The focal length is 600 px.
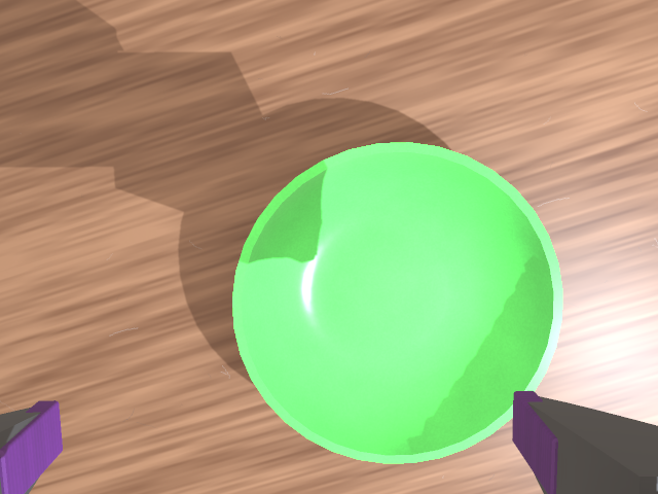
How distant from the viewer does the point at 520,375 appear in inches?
7.90

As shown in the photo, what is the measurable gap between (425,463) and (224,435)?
77 mm

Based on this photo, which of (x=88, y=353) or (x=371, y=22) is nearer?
(x=371, y=22)

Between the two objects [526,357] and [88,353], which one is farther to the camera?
[88,353]

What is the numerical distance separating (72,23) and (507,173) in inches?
6.32

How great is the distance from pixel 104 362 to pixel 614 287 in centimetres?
19.1

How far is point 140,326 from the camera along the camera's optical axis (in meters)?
0.226

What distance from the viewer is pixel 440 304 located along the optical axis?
21.8 cm

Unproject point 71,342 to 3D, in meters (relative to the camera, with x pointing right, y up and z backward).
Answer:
(-0.097, -0.036, -0.227)

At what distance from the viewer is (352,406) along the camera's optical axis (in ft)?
0.703

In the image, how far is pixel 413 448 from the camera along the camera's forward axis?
20.3 cm

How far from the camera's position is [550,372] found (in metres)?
0.225

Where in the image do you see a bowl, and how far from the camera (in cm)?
(397, 303), 21.8 cm

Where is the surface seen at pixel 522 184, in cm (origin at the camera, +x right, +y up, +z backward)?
(6.9, 2.2, -21.4)

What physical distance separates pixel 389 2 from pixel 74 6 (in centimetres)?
10.8

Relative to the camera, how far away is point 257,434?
23.1cm

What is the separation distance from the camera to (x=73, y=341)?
22.7 centimetres
